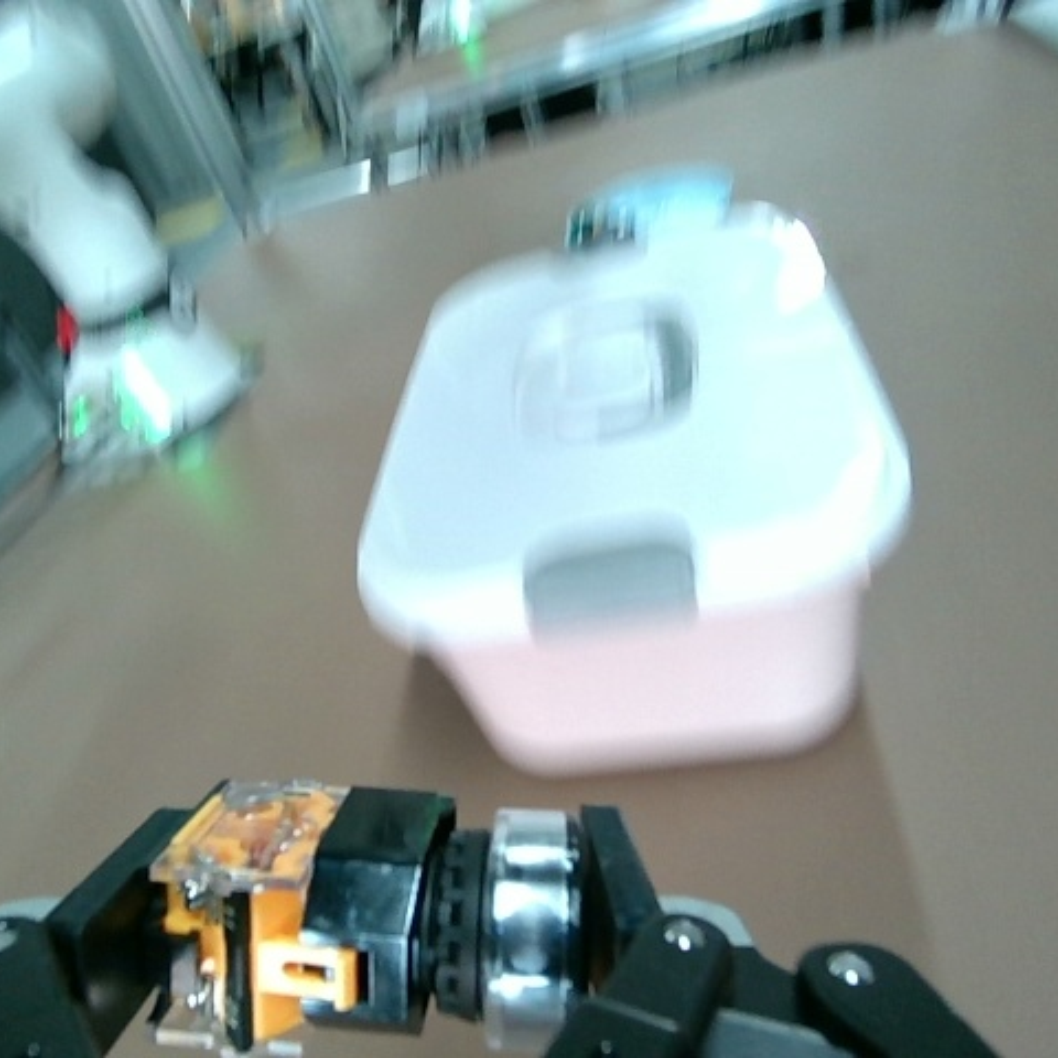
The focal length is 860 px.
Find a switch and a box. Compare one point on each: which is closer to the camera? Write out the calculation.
Switch: pixel (333, 904), depth ~ 12.5 cm
Box: pixel (664, 530), depth ~ 35.0 cm
Depths: 12.5 < 35.0
Closer: switch
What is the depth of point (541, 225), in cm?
108.4
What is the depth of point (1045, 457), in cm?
50.9
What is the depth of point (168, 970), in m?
0.13
